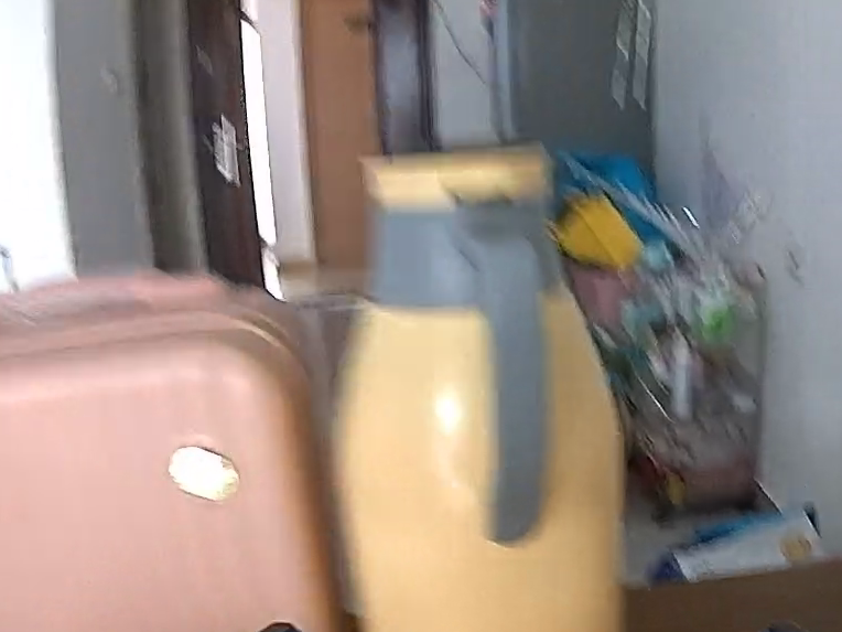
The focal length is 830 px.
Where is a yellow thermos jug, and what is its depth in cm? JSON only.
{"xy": [482, 467], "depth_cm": 32.3}
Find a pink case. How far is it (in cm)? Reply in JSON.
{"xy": [17, 527], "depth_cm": 34.8}
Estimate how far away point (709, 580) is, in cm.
57.2
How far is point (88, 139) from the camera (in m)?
2.33
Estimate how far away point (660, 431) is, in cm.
215.2
